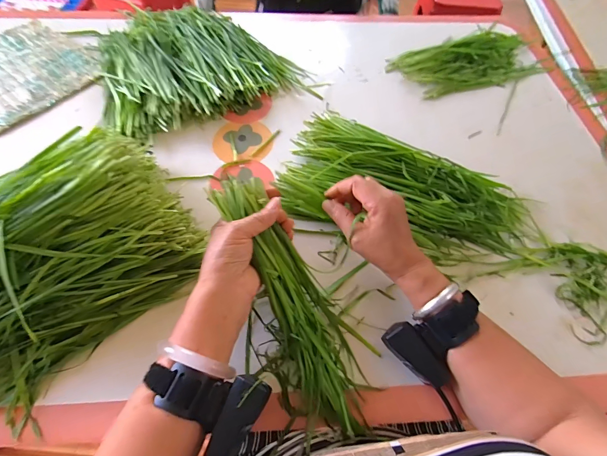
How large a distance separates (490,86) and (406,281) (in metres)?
0.468

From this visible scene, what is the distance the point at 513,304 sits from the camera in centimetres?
41.4

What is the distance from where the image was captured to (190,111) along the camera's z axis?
1.753 ft

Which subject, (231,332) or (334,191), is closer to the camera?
(231,332)

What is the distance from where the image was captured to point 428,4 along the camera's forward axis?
138.1cm

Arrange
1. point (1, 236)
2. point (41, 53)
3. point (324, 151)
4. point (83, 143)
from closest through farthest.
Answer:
point (1, 236) < point (83, 143) < point (324, 151) < point (41, 53)

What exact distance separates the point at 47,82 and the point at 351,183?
578 millimetres

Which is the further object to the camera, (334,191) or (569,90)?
(569,90)

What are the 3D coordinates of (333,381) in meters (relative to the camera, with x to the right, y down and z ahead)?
(0.031, 0.159, 0.343)

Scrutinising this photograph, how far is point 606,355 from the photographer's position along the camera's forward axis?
0.387 meters

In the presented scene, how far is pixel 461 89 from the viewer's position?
1.964 ft

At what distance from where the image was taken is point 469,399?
0.329 m

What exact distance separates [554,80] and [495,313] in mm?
507

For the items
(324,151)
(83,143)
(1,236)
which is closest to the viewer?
(1,236)

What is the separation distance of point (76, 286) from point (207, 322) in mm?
159

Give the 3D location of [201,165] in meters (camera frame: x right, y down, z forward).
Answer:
(-0.155, -0.095, 0.503)

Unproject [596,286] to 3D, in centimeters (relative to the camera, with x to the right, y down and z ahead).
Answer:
(37.5, 7.5, 42.4)

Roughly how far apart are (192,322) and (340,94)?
498 mm

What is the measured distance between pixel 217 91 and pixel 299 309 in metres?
0.380

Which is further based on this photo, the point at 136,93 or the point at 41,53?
the point at 41,53

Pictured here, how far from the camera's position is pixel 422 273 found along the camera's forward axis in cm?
34.4

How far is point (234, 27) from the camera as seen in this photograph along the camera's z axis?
0.607 metres

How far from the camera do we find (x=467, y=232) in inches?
17.28
